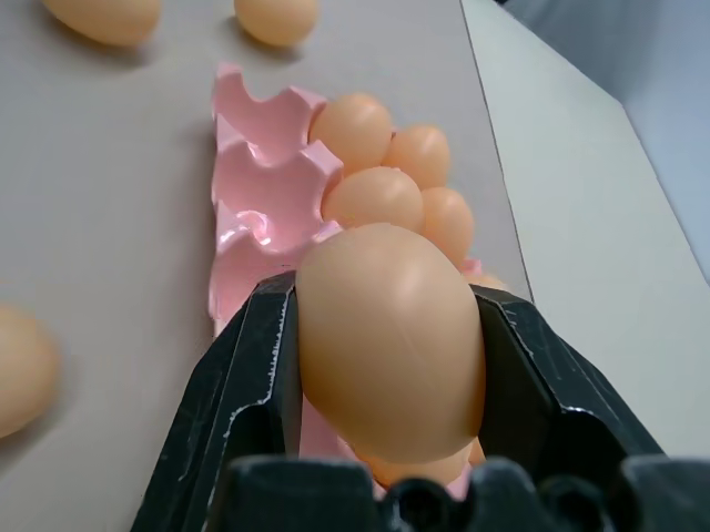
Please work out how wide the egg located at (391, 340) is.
3.4 cm
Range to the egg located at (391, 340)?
7.6 cm
